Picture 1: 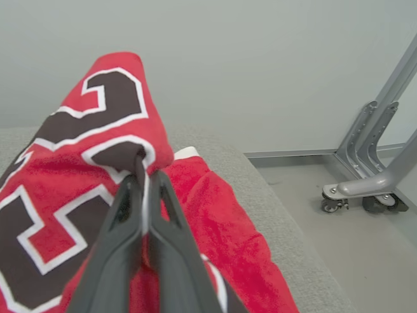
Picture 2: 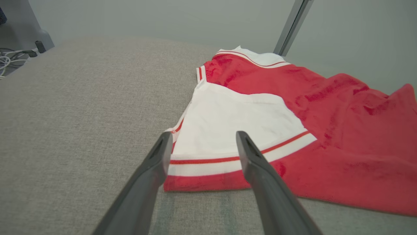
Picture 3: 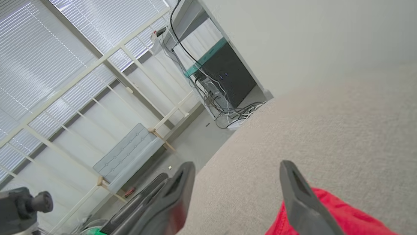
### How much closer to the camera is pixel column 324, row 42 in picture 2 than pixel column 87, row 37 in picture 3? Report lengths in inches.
76.2 inches

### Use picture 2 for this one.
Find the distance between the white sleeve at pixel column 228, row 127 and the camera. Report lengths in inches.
7.1 inches

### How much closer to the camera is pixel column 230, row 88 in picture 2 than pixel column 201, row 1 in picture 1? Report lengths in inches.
13.0 inches

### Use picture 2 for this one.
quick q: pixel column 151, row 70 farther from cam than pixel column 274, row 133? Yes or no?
yes

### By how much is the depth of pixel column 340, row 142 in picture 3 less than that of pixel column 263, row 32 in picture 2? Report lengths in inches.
15.0 inches

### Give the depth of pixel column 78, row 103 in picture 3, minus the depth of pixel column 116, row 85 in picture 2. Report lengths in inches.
94.8 inches

